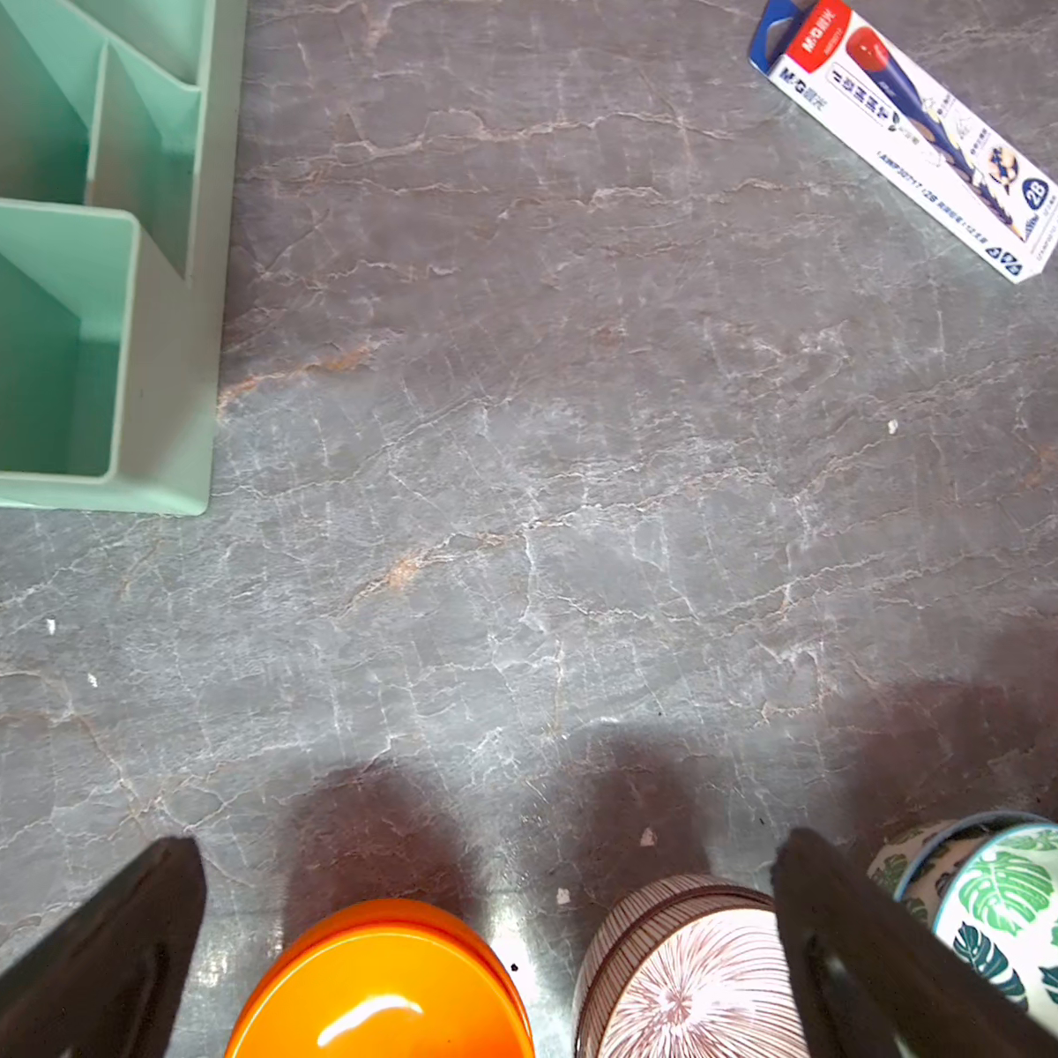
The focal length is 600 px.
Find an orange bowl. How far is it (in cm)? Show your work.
Pixel: (388, 982)
Opposite edges: (262, 978), (510, 978)
Span in the image = 510 - 262 = 248 px
Real span: about 8.7 cm
Depth = focal length * real span / span in the image = 600 * 8.7 / 248 = 21.0 cm
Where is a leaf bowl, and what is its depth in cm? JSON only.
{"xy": [1040, 912], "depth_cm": 27.4}
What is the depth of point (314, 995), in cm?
22.0
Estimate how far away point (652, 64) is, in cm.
32.2
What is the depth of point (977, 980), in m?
0.064
